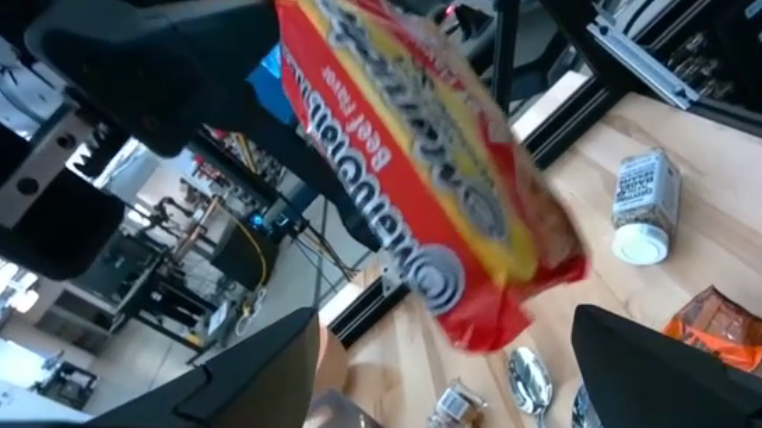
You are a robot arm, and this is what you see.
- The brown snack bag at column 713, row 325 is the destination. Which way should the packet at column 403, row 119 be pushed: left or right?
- Right.
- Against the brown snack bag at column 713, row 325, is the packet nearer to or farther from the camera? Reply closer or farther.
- Closer.
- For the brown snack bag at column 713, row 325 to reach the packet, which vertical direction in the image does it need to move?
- Up.
